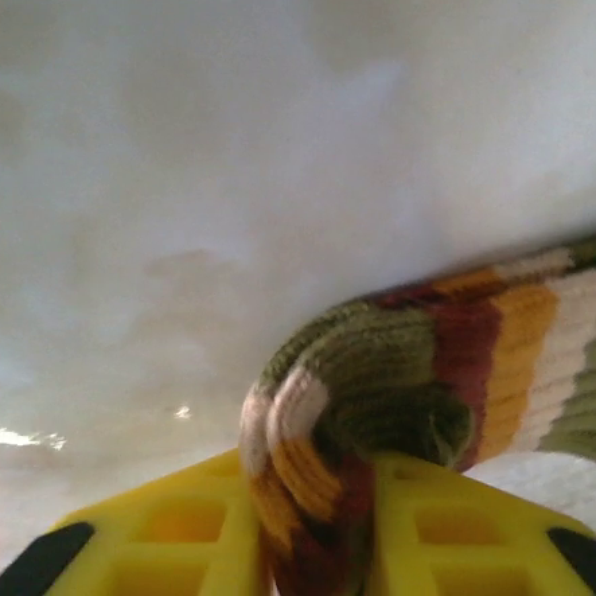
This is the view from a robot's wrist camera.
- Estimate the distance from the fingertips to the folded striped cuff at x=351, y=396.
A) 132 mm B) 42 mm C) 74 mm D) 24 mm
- D
